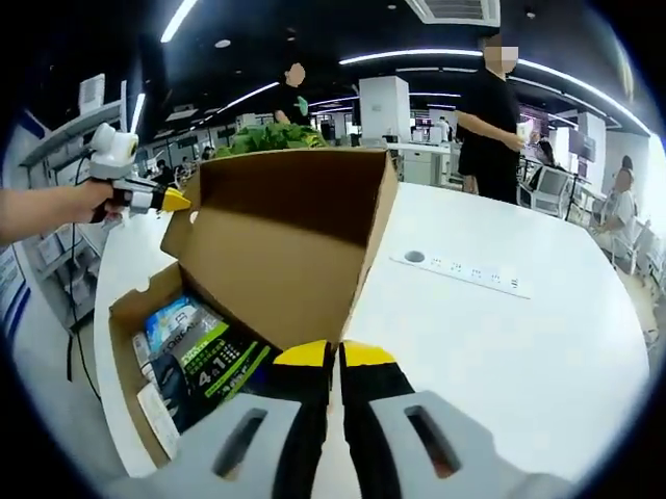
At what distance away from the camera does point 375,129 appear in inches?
192.95

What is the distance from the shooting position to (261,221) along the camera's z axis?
8.63 inches

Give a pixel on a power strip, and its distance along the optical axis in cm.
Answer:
[462,272], 35.2 cm

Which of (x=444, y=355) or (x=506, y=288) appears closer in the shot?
(x=444, y=355)

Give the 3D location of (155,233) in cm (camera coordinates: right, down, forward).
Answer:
(-72.2, -5.1, 67.1)

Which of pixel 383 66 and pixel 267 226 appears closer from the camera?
pixel 267 226

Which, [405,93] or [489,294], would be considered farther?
[405,93]

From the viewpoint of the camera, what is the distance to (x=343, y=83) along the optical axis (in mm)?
4695

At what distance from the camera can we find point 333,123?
18.089 feet

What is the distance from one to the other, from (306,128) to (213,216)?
0.445 m

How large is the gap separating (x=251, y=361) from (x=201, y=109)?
6944mm

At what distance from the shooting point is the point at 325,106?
5455 mm

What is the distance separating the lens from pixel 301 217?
197 millimetres

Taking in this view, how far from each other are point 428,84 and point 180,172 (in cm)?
718.5

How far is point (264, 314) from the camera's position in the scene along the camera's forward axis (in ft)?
0.588

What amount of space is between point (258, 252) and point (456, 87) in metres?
6.846

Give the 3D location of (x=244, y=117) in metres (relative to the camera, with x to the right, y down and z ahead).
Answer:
(-2.701, -3.862, 5.389)

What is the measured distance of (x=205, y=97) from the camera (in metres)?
3.839
